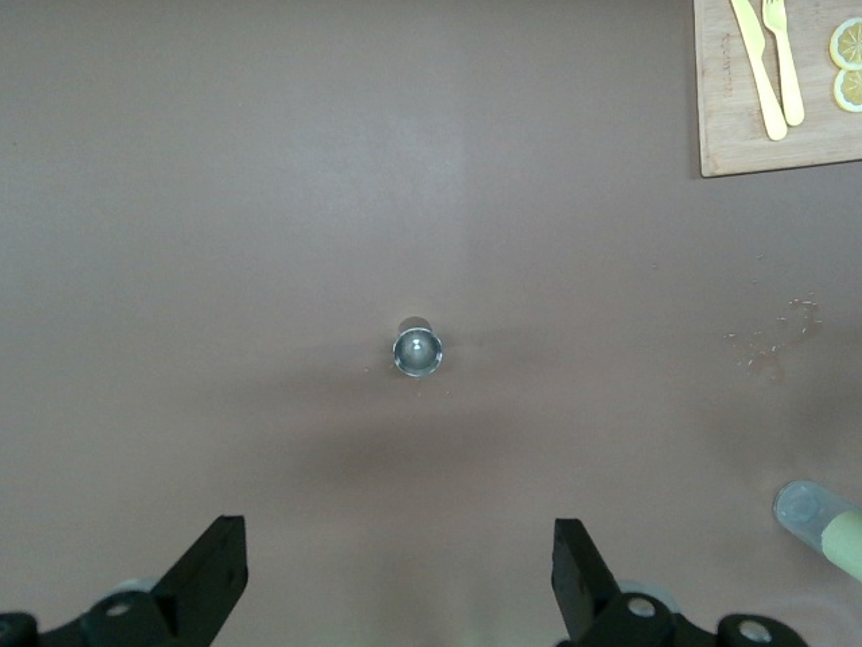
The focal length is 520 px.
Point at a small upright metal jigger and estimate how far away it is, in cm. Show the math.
Pixel: (418, 351)
Opposite edges: (393, 347), (441, 347)
Apparent size = 441 - 393 = 48 px
Physical size: about 4.7 cm
Depth = focal length * physical size / apparent size = 520 * 4.7 / 48 = 50.9 cm
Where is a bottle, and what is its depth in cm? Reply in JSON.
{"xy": [822, 519], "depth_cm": 63.3}
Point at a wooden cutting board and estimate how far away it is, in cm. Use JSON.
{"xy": [741, 134], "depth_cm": 58.9}
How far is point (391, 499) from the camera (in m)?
0.650
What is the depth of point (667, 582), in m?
0.701
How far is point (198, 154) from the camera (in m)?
0.566
